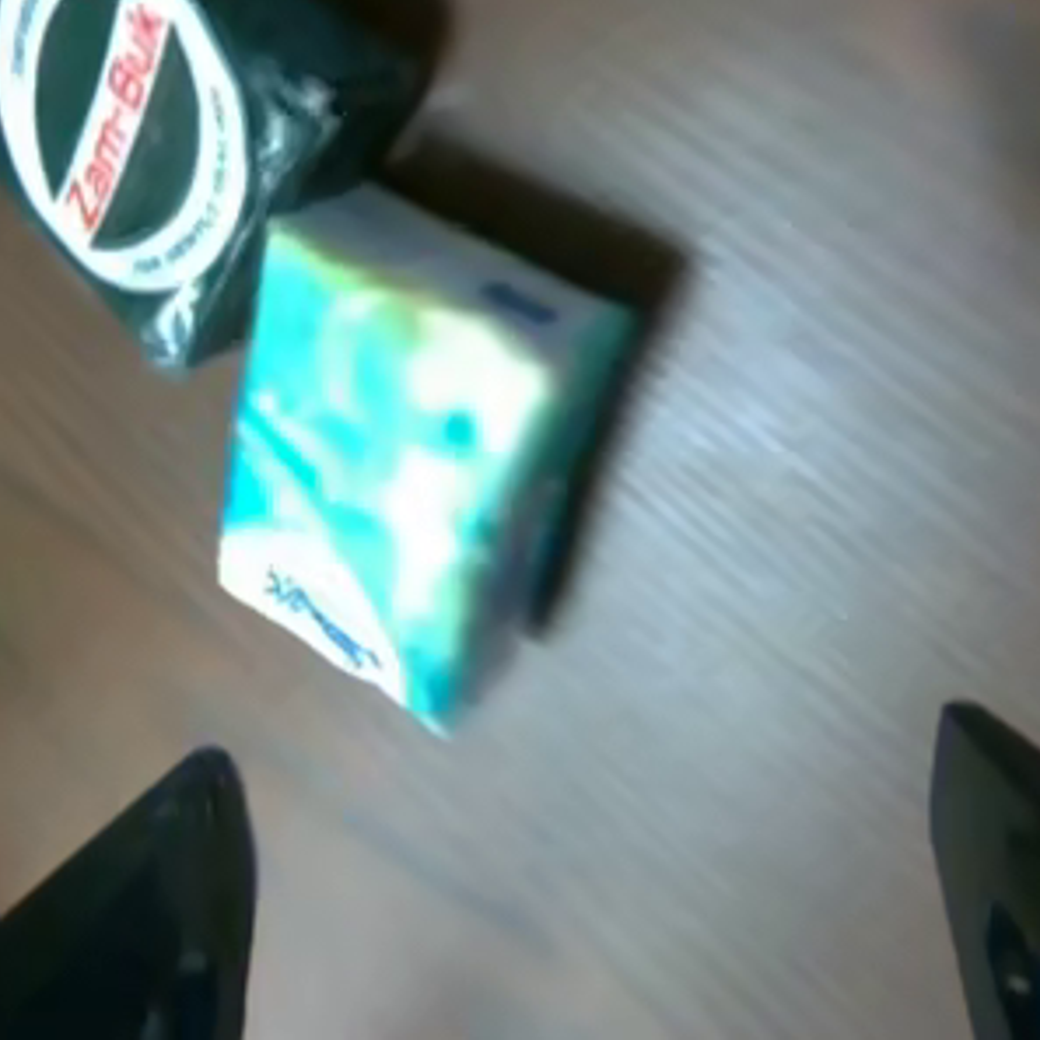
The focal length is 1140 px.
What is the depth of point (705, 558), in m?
0.182
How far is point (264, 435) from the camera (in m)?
0.182
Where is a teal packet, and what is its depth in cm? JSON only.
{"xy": [432, 376], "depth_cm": 15.8}
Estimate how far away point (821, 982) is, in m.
0.202
